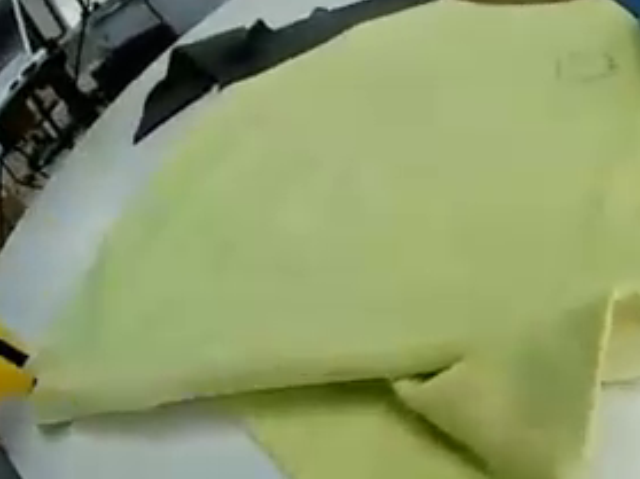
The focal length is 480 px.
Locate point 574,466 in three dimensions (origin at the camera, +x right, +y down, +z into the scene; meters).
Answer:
(0.059, 0.055, 0.095)

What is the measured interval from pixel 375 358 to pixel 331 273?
0.160 ft

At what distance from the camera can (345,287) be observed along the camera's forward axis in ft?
0.61

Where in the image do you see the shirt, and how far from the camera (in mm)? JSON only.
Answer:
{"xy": [432, 207], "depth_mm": 191}

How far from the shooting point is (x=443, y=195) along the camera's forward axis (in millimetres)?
192

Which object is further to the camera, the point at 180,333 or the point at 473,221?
the point at 180,333

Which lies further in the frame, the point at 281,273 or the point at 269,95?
the point at 269,95

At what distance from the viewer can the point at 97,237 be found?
1.123 feet

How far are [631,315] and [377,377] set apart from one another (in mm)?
81

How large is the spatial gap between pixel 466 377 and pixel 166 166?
0.939 ft

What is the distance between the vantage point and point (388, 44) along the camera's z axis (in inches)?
12.28

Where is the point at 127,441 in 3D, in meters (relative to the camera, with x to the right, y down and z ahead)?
(-0.095, 0.082, 0.197)

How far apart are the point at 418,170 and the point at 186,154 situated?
0.19m

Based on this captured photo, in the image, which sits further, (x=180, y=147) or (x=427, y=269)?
(x=180, y=147)

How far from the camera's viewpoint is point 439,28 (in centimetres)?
30.2

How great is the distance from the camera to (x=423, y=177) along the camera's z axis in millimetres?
206

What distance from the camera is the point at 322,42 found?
364 millimetres

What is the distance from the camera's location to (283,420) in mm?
161

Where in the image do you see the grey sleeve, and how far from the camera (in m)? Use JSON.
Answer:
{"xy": [235, 60], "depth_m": 0.409}
